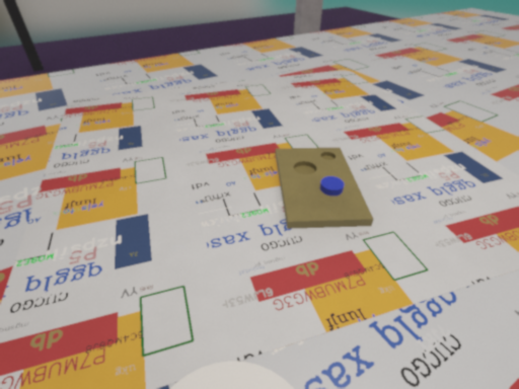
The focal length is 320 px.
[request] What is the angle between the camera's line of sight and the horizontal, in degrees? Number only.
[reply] 39
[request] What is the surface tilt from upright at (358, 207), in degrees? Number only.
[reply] 90
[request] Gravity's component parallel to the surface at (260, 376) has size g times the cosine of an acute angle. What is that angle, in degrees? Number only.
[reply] 90
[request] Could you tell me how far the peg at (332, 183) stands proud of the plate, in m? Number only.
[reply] 0.007
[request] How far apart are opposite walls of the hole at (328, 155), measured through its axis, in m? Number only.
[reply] 0.015
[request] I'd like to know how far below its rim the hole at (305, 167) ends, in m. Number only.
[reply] 0.005
